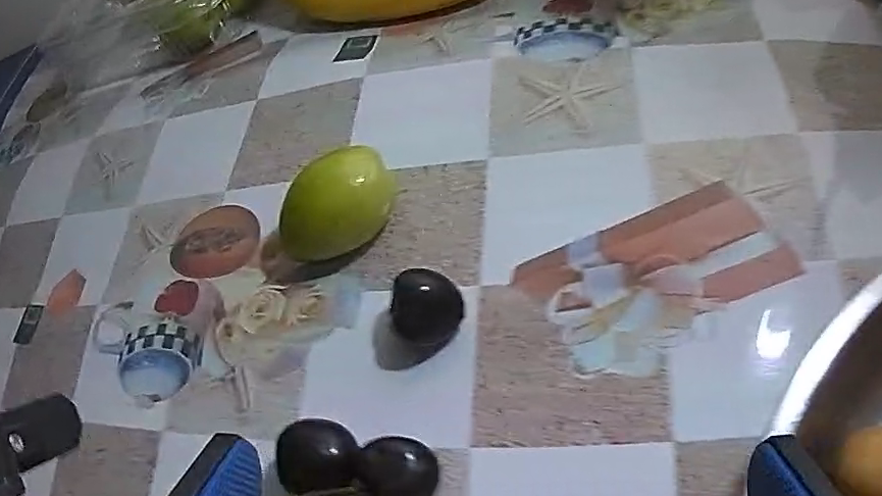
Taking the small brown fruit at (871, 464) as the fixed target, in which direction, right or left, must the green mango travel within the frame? right
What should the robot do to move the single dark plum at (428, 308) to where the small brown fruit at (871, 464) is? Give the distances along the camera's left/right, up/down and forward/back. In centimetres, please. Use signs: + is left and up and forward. (-13.2, -4.3, -5.9)
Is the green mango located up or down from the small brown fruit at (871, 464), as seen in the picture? up
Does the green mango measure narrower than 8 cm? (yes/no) Yes.
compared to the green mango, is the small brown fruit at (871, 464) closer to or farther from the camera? closer
